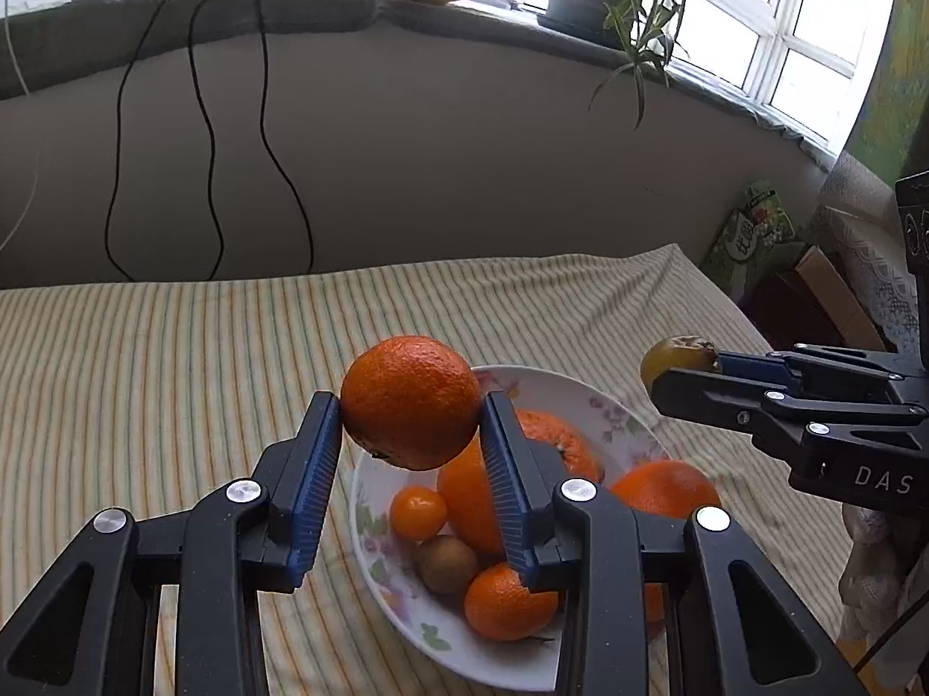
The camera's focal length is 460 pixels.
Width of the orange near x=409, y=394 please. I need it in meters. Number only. 0.036
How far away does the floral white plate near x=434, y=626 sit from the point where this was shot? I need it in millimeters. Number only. 146
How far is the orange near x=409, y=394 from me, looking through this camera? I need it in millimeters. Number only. 108
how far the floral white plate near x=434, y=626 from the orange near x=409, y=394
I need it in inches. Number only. 4.6
